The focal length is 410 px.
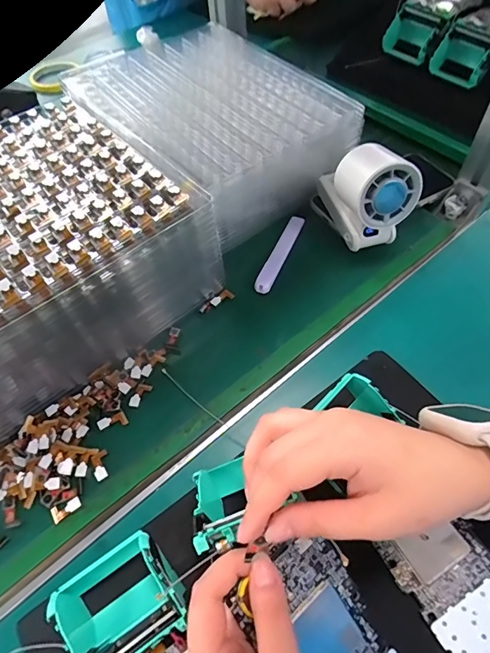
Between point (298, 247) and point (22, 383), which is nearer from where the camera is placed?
point (22, 383)

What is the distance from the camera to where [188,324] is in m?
0.386

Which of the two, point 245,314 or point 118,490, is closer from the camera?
point 118,490

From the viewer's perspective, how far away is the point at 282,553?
232mm

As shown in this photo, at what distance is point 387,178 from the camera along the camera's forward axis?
0.347 m

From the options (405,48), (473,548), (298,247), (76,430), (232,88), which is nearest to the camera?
(473,548)

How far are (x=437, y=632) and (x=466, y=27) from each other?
0.627m

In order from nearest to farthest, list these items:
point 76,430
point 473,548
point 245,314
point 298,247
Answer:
point 473,548 < point 76,430 < point 245,314 < point 298,247

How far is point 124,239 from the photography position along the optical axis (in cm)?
30.8

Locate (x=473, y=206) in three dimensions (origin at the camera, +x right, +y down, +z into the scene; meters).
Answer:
(0.249, -0.131, 0.441)

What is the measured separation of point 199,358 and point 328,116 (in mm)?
303

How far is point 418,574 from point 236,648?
13.8 centimetres

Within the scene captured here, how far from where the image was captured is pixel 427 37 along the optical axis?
53.1 centimetres

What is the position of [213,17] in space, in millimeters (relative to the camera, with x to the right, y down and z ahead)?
(-48, -460, 603)

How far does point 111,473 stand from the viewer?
31.4 centimetres

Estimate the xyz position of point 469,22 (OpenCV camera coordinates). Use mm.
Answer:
(276, -373, 498)

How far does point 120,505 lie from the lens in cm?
30.9

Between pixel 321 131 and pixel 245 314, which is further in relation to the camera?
pixel 321 131

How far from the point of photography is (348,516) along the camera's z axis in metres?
0.202

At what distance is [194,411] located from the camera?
33.9 cm

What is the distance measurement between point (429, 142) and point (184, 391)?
17.80 inches

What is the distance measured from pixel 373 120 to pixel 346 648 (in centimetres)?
59.2

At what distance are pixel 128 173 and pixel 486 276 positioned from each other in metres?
0.447
